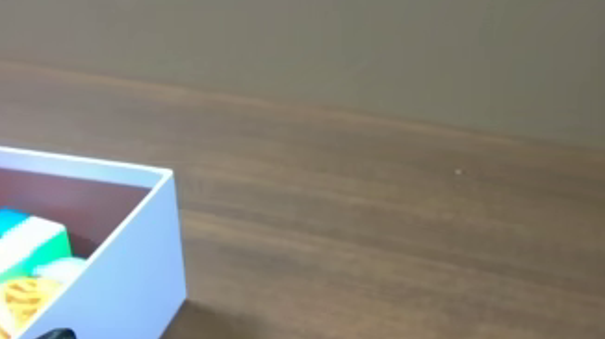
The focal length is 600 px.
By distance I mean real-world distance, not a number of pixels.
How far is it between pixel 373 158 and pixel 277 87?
16.7 cm

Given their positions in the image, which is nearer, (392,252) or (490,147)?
(392,252)

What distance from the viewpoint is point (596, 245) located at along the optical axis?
1.432 ft

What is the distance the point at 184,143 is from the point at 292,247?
0.638ft

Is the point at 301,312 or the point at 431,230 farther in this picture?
the point at 431,230

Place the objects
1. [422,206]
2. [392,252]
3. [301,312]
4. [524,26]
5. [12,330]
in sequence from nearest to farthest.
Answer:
[12,330], [301,312], [392,252], [422,206], [524,26]

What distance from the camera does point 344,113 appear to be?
0.650 meters

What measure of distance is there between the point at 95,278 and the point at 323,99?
0.410m

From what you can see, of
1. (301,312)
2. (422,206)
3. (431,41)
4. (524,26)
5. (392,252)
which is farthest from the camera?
(431,41)

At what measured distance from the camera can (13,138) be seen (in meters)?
0.594

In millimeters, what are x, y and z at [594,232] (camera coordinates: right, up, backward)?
(231, -50, -451)

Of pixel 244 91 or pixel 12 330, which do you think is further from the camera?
pixel 244 91

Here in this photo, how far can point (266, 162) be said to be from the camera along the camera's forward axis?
554mm

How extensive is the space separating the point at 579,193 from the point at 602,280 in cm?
12.3

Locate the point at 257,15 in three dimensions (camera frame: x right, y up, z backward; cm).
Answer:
(-4.5, 16.3, -64.0)

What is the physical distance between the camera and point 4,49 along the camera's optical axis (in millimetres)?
782

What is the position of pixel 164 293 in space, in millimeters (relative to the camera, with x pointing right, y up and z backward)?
(-76, -70, -359)

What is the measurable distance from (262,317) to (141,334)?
7.1 centimetres

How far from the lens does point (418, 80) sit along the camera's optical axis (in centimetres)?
61.0

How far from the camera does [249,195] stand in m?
0.502

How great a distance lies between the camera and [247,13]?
25.28 inches

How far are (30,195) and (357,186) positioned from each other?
0.245m

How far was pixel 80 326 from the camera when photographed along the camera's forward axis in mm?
279
